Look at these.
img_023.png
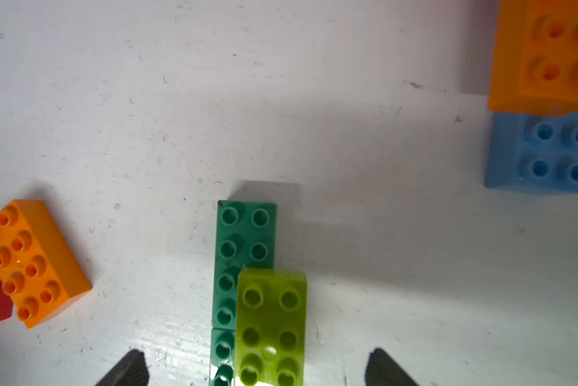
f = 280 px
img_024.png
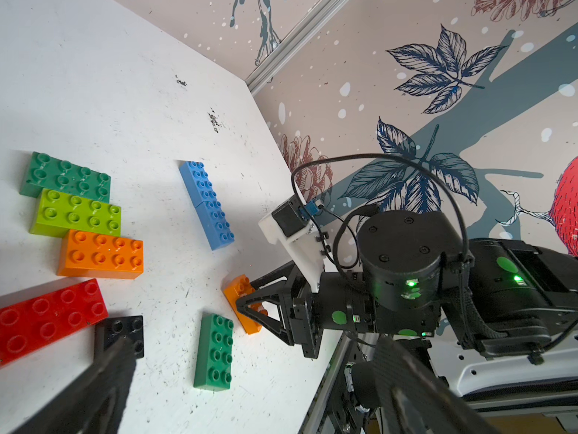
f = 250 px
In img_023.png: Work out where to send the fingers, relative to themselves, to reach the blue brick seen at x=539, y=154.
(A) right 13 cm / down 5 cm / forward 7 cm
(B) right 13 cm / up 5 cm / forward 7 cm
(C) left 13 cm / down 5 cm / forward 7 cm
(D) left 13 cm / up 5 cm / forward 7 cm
(B)
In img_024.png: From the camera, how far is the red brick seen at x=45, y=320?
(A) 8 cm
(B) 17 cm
(B)
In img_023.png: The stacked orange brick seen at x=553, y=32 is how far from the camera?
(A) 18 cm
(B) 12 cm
(B)
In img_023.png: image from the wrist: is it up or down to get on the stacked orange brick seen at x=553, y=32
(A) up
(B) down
(A)
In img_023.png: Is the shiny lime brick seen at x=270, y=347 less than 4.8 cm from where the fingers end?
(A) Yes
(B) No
(A)
